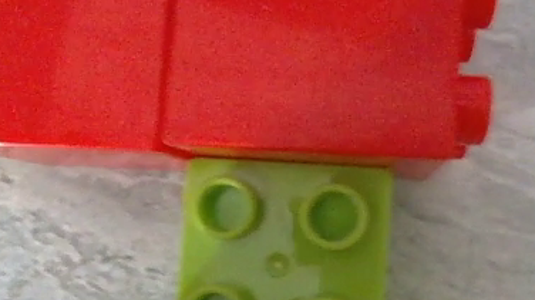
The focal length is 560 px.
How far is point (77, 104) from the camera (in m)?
0.080
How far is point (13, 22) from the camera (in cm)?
8.3
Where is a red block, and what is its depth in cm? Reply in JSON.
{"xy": [325, 30], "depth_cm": 7.2}
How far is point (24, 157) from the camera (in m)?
0.105
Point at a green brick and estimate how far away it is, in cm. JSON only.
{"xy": [286, 239], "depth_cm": 8.2}
